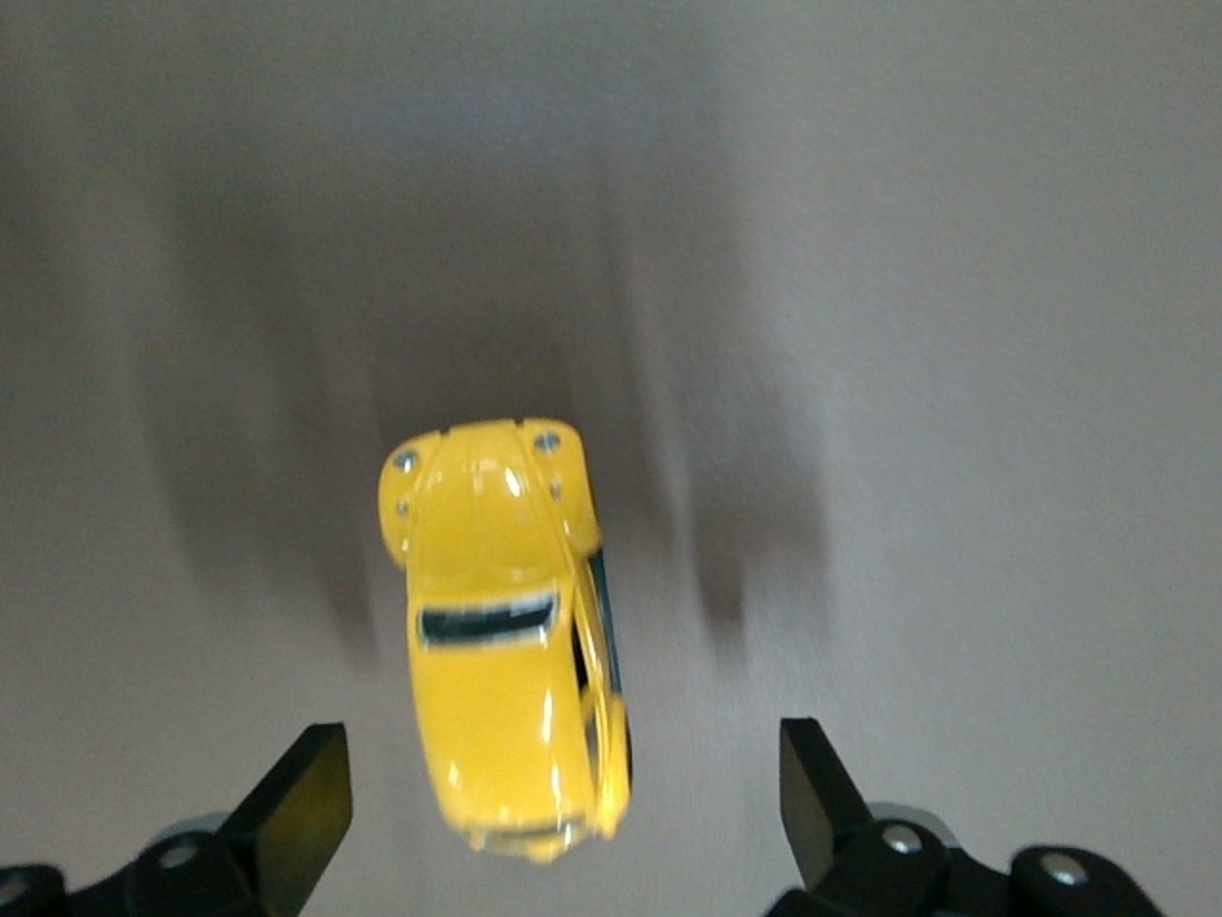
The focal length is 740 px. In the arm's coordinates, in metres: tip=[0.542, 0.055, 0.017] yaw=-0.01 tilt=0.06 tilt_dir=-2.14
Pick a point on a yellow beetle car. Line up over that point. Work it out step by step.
Yellow beetle car: pixel (508, 629)
Spot straight below the gripper: (566, 730)
Gap right in the picture ≈ -0.009 m
Gap up in the picture ≈ 0.030 m
Picture right, in the arm's axes = (cos(yaw), sin(yaw)) = (cos(-0.01), sin(-0.01)) = (1.000, -0.010)
Picture up, in the arm's axes = (-sin(yaw), cos(yaw)) = (0.010, 1.000)
Move = gap right * picture right + gap up * picture up = -0.009 * (1.000, -0.010) + 0.030 * (0.010, 1.000) = (-0.009, 0.030) m
Target = tip + move = (0.542, 0.055) + (-0.009, 0.030) = (0.533, 0.085) m
Distance to move = sqrt((-0.009)^2 + 0.030^2) = 0.031 m
Lined up before the move (within 0.02 m)? 0.031 >= 0.02, so no
